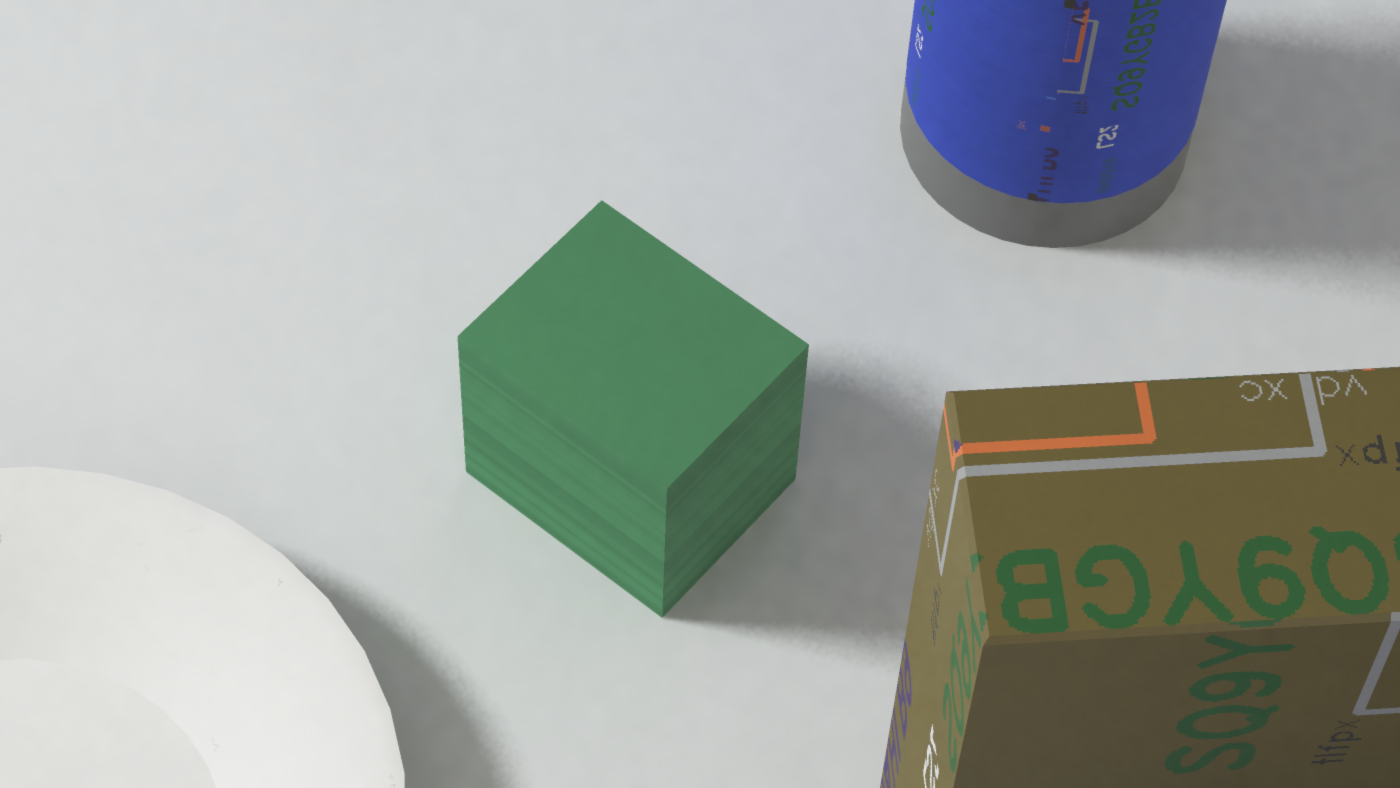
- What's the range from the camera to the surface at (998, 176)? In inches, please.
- 24.8 in
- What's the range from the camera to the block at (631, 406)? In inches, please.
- 22.4 in
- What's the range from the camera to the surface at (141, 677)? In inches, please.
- 22.9 in
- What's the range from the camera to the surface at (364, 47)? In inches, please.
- 26.3 in
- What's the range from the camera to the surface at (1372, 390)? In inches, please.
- 16.4 in
